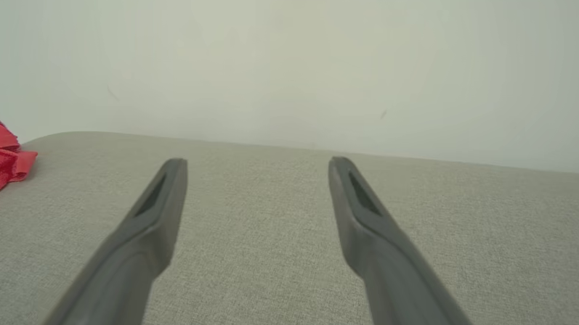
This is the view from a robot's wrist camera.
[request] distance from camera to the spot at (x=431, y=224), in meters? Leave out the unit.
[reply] 0.314
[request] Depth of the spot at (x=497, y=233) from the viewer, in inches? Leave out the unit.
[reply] 11.9
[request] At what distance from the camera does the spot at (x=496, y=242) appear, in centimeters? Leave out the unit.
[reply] 29.1
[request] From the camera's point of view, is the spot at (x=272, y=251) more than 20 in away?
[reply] No.
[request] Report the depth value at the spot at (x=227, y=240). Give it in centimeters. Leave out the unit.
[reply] 30.4
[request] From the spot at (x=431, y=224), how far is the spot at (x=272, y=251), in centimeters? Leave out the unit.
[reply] 13.7
